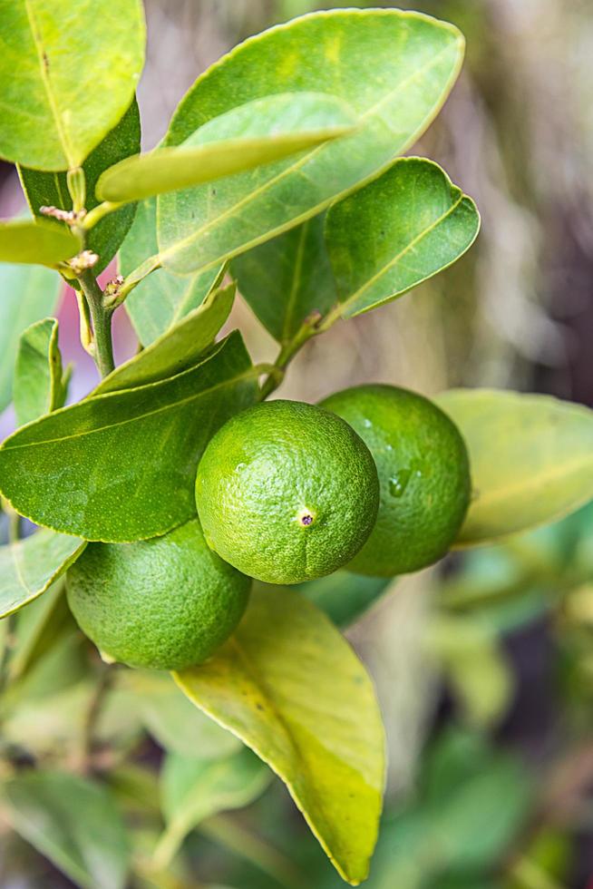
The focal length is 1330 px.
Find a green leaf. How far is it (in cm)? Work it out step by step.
Pixel: (322, 170)
Edges: (159, 243), (433, 20)
Apparent span = sqrt((433 - 159)^2 + (243 - 20)^2) = 353 px
Physical span ≈ 7.9 cm
Depth = focal length * physical span / apparent span = 1330 * 7.9 / 353 = 29.8 cm
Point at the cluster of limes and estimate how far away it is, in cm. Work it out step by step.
Pixel: (280, 522)
Edges: (82, 625), (454, 426)
Apparent span = sqrt((454 - 82)^2 + (625 - 426)^2) = 422 px
Physical span ≈ 10.3 cm
Depth = focal length * physical span / apparent span = 1330 * 10.3 / 422 = 32.5 cm
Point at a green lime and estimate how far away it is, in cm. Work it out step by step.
Pixel: (408, 476)
Edges: (392, 385), (422, 567)
Apparent span = sqrt((422 - 392)^2 + (567 - 385)^2) = 184 px
Physical span ≈ 4.8 cm
Depth = focal length * physical span / apparent span = 1330 * 4.8 / 184 = 34.7 cm
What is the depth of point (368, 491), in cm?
31.1
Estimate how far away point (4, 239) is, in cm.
26.5
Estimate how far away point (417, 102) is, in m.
0.294
